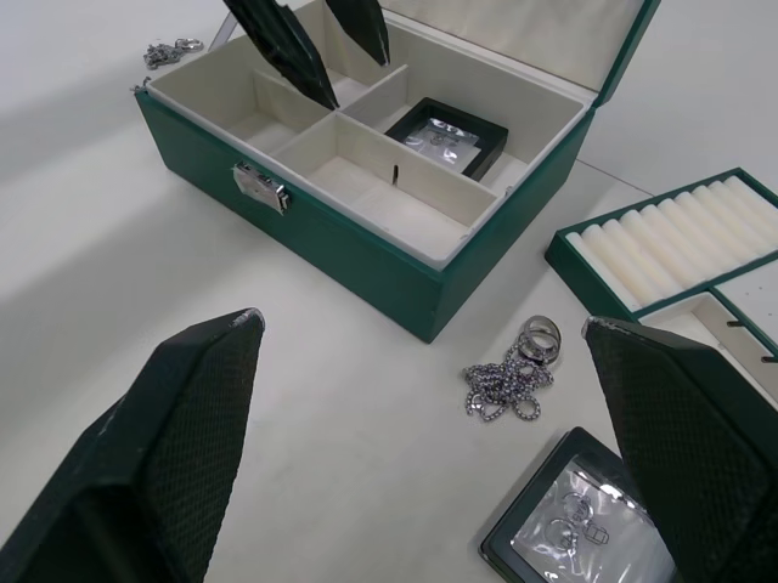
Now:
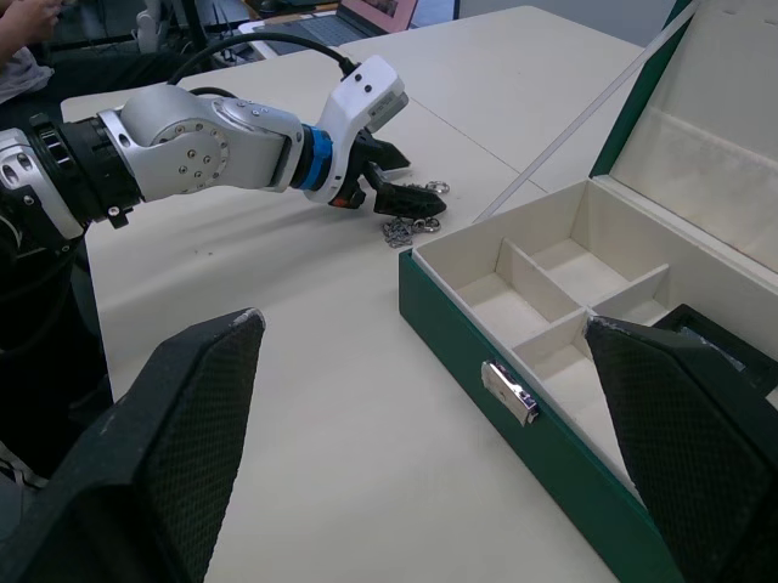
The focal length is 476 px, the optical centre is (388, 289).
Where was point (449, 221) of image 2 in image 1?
hidden
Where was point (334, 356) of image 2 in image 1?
[100, 220]
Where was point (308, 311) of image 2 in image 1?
[61, 187]
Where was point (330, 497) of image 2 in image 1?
[117, 340]
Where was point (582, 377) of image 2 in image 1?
[350, 180]
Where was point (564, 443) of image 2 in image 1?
[316, 214]
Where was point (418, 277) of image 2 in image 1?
[160, 111]
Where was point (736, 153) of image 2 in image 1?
out of view
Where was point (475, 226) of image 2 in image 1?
[215, 55]
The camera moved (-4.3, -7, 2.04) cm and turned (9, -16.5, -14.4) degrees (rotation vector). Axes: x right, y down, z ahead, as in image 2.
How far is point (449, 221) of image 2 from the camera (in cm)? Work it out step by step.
Match in image 1: hidden, so can't triangulate
Estimated depth ≈ 41.7 cm
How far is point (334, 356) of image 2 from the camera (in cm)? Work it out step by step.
Match in image 1: (100, 220)
Lens distortion: small
Corrected for the turn = (100, 220) rotated by (-9, 16.5, 14.4) degrees = (279, 254)
Parallax in y = 254 - 356 = -102 px
Pixels from centre = 254 - 289 = -35 px
Depth = (focal length × move down - pixels from centre × move ahead) / parallax = (476 × (-7) - (-35) × 2.04) / (-102) = (-3332 - (-71.4)) / (-102) = -3260.6 / (-102) = 32.0 cm
